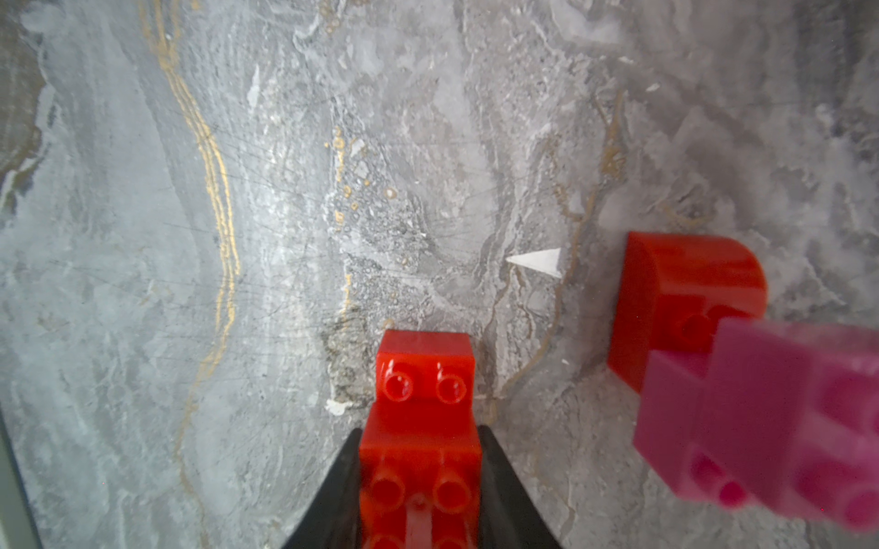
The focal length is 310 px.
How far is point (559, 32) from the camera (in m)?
0.096
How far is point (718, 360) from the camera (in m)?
0.072
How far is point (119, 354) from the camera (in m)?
0.122
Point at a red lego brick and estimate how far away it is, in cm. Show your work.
Position in the image: (425, 363)
Edge pixels: (376, 363), (474, 371)
Apparent size = sqrt((474 - 376)^2 + (371 - 363)^2) = 98 px
Physical size ≈ 2.9 cm
Distance = focal length * physical size / apparent size = 310 * 2.9 / 98 = 9.2 cm
